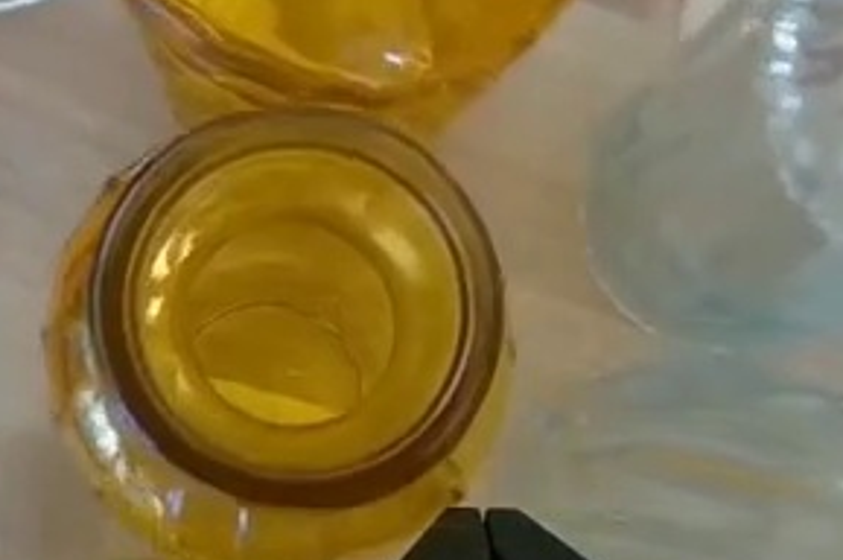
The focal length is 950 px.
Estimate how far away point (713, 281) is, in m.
0.166
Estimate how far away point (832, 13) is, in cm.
12.7
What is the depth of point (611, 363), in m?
0.203
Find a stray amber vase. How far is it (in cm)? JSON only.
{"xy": [278, 339], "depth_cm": 11.2}
